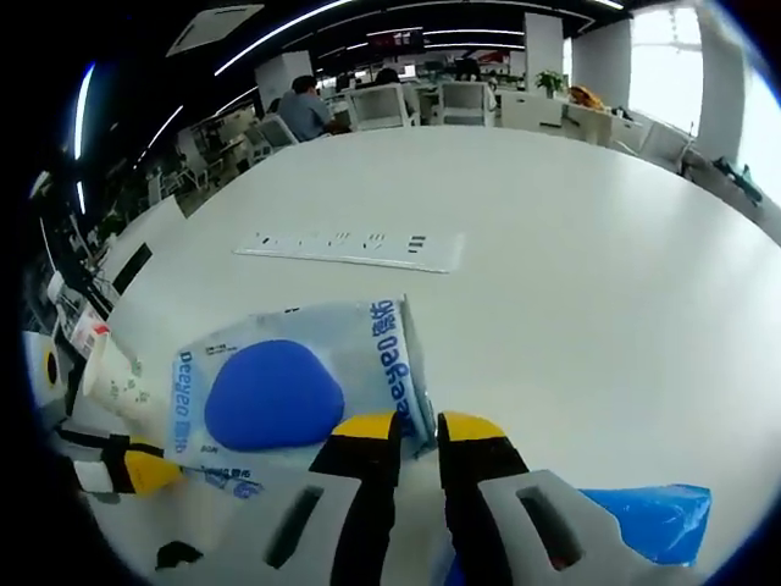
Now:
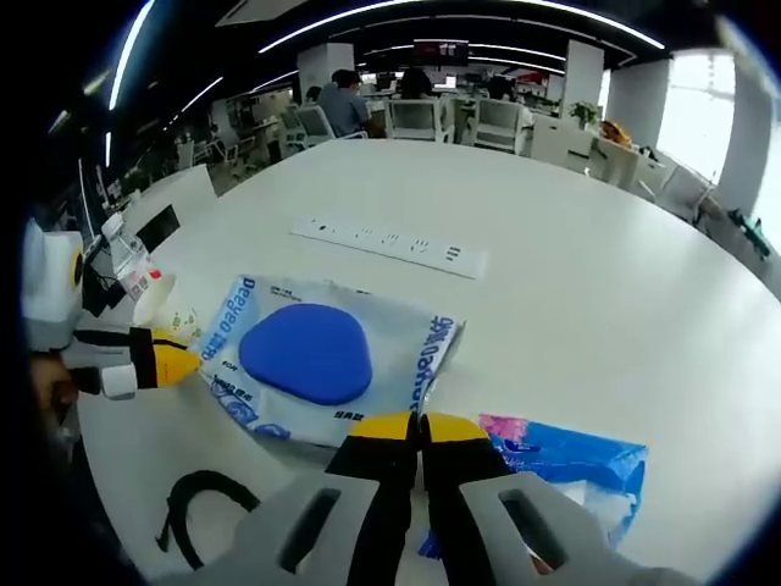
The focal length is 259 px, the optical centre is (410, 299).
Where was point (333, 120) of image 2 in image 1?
[295, 127]
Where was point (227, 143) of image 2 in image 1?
[196, 170]
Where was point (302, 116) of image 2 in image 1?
[263, 130]
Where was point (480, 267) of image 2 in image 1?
[454, 255]
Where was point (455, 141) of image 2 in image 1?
[423, 124]
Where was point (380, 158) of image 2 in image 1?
[336, 154]
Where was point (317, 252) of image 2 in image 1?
[261, 270]
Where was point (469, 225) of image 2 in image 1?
[436, 206]
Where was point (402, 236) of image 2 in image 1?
[354, 233]
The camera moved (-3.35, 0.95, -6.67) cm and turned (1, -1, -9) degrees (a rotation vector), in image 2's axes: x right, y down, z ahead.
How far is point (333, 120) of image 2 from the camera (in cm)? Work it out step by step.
In image 1: (295, 127)
Lens distortion: too large to triangulate
Estimated depth ~ 184.3 cm
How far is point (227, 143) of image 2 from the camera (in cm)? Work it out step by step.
In image 1: (196, 170)
Lens distortion: too large to triangulate
Estimated depth ~ 288.7 cm
